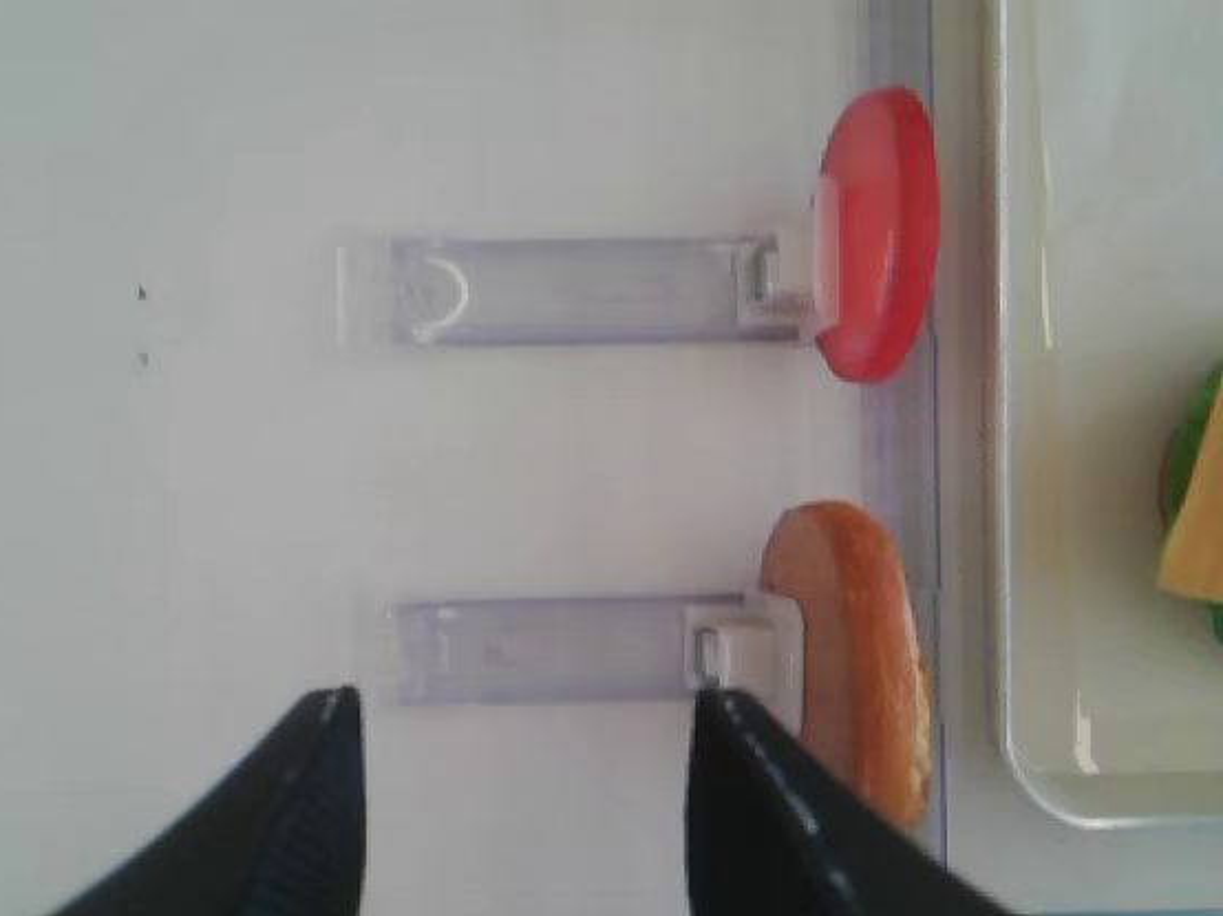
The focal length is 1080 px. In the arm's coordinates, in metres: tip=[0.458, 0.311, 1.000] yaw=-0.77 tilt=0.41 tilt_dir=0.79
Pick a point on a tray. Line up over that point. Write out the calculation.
Tray: pixel (1107, 663)
Where the gripper would land: (512, 593)
Error right in the picture ≈ 0.191 m
Error up in the picture ≈ -0.023 m
Picture right, in the arm's axes = (cos(yaw), sin(yaw)) = (cos(-0.77), sin(-0.77)) = (0.718, -0.696)
Picture up, in the arm's axes = (-sin(yaw), cos(yaw)) = (0.696, 0.718)
Move = error right · picture right + error up · picture up = 0.191 · (0.718, -0.696) + (-0.023) · (0.696, 0.718) = (0.121, -0.149) m
Goal = tip + move = (0.458, 0.311) + (0.121, -0.149) = (0.579, 0.162) m
Length of the move = √(0.121² + (-0.149)²) = 0.192 m
Already lined up (within 0.02 m)? 0.192 ≥ 0.02, so no
